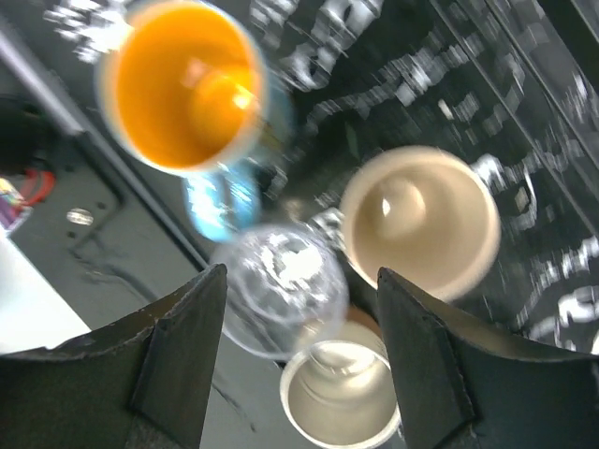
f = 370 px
From this vantage point, how far off is the surface at column 120, row 146?
1. 563 mm 2. 98 mm 3. 314 mm 4. 175 mm
Answer: 3
Hey, which is nearer the camera, the surface at column 162, row 377 or the surface at column 230, row 98?
1. the surface at column 230, row 98 2. the surface at column 162, row 377
Answer: 2
How far is the surface at column 81, row 359 from where the picture was taken?
1. 37 mm 2. 58 mm
Answer: 2
Distance from camera: which is greater, the surface at column 133, row 416 or the surface at column 284, row 30?
1. the surface at column 133, row 416 2. the surface at column 284, row 30
Answer: 2
How far away from the viewer does the surface at column 437, row 427 sit?
1. 58 mm 2. 41 mm 3. 83 mm
Answer: 3
